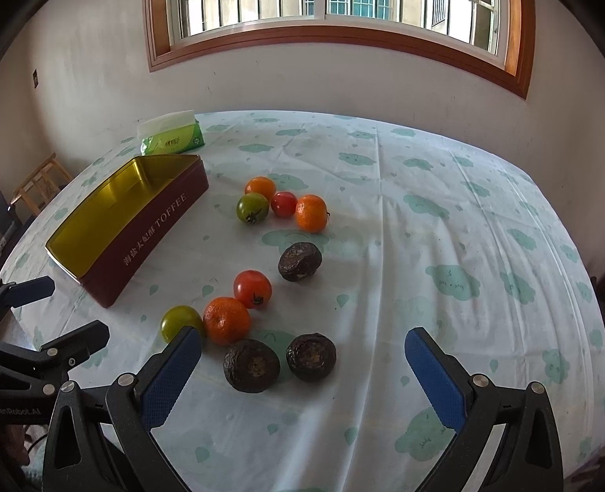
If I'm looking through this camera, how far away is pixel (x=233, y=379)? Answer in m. 0.136 m.
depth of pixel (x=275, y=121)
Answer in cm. 53.9 cm.
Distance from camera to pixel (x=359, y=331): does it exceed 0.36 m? Nope.
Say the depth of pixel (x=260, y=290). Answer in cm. 18.7 cm.
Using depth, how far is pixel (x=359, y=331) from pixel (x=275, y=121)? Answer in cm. 53.1 cm.
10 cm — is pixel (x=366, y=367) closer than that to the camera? Nope.
